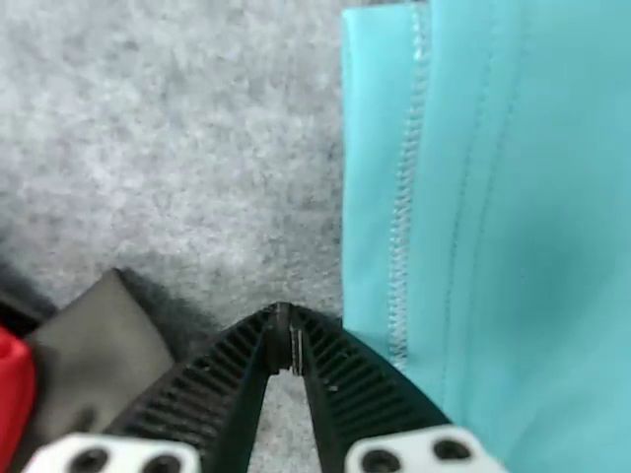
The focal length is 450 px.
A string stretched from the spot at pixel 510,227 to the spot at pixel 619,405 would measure 58 millimetres.
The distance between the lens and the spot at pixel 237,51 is 95 millimetres.
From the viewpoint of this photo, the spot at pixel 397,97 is 95 millimetres away.
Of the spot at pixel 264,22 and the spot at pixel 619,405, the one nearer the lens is the spot at pixel 264,22.
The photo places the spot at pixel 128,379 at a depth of 95 millimetres.
